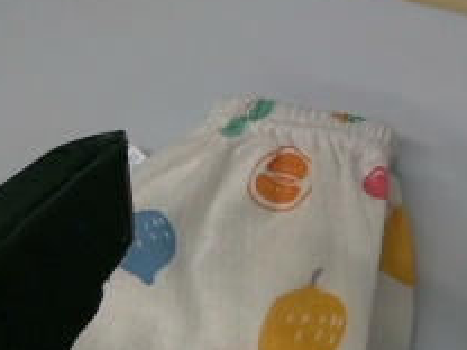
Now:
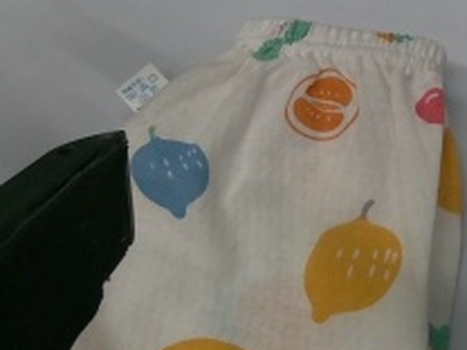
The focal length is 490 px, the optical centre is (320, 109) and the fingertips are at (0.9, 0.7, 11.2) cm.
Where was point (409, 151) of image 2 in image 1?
[355, 223]
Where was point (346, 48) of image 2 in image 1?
[305, 126]
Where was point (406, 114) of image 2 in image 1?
[354, 189]
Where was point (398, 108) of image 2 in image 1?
[347, 184]
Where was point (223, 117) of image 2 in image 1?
[191, 190]
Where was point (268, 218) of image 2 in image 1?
[229, 284]
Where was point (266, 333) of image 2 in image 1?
out of view
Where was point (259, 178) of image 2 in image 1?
[223, 246]
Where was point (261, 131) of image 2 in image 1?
[226, 202]
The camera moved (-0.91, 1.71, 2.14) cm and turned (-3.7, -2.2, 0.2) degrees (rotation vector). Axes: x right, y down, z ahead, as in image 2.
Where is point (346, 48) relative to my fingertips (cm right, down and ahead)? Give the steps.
Match in image 1: (305, 126)
Lens distortion: small
Corrected for the turn = (305, 126) rotated by (3.7, 2.2, -0.2) degrees = (324, 94)
Shift in y = 94 - 48 = 46 px
Pixels from centre = 94 - 109 = -15 px
Depth = (focal length × move down - pixels from centre × move ahead) / shift = (490 × 1.71 - (-15) × 2.14) / 46 = (837.9 - (-32.1)) / 46 = 870 / 46 = 18.9 cm
Right of the camera = (x - centre x) × depth / focal length = (346 - 320) × 18.9 / 490 = 1.0 cm
Down from the camera = (y - centre y) × depth / focal length = (48 - 109) × 18.9 / 490 = -2.4 cm
From the fingertips = (right, down, depth) - fingertips = (1.0, -2.4, 18.9) - (0.9, 0.7, 11.2) = (0.1, -3.1, 7.7) cm
Between the fingers? no
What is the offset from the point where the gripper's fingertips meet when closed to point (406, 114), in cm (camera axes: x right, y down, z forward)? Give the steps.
Match in image 1: (354, 189)
Lens distortion: small
Corrected for the turn = (354, 189) rotated by (3.7, 2.2, -0.2) degrees = (373, 157)
Shift in y = 157 - 114 = 43 px
Pixels from centre = 157 - 109 = 48 px
Depth = (focal length × move down - pixels from centre × move ahead) / shift = (490 × 1.71 - 48 × 2.14) / 43 = (837.9 - 102.72) / 43 = 735.18 / 43 = 17.1 cm
Right of the camera = (x - centre x) × depth / focal length = (406 - 320) × 17.1 / 490 = 3.0 cm
Down from the camera = (y - centre y) × depth / focal length = (114 - 109) × 17.1 / 490 = 0.2 cm
From the fingertips = (right, down, depth) - fingertips = (3.0, 0.2, 17.1) - (0.9, 0.7, 11.2) = (2.1, -0.5, 5.9) cm
Between the fingers? no
